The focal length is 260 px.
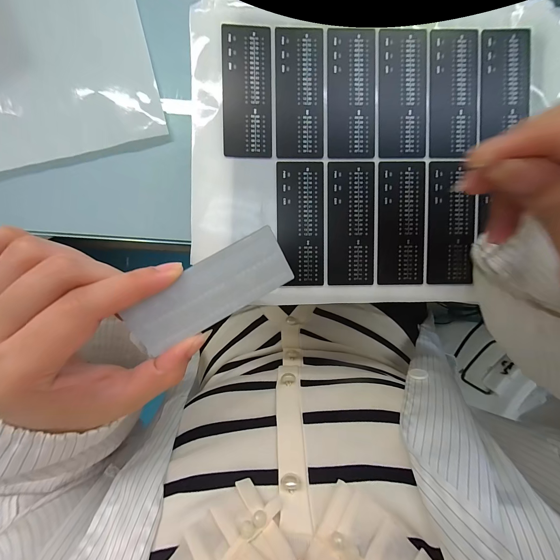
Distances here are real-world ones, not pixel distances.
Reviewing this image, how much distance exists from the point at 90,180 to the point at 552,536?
0.425 metres

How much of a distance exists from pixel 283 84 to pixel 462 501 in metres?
0.286

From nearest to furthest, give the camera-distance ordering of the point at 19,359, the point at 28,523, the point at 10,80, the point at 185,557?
the point at 19,359, the point at 185,557, the point at 28,523, the point at 10,80

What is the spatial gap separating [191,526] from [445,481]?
0.511 feet

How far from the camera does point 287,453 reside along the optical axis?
196 mm

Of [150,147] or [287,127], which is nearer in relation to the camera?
[287,127]

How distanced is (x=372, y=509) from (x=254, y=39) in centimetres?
33.2

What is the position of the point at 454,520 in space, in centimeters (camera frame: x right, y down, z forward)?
(9.2, 12.7, 13.7)

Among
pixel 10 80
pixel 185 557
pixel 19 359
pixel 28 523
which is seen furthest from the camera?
pixel 10 80

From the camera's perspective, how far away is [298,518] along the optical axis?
16.6 centimetres

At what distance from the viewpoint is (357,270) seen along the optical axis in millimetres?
203

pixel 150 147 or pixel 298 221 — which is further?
pixel 150 147

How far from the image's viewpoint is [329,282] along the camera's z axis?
203mm

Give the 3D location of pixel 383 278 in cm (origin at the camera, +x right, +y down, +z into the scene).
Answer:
(8.0, -0.1, 20.3)

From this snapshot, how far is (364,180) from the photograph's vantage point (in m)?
0.199

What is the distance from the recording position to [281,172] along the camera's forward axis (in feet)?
0.647

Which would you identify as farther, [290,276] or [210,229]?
[210,229]

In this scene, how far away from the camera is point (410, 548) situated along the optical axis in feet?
0.484

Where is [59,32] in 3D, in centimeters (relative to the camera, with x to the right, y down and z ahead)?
(-20.2, -22.7, 23.8)

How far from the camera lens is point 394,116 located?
0.197 m

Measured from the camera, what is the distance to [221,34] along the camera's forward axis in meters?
0.188

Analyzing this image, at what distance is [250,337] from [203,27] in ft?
0.982

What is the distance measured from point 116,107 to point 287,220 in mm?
198
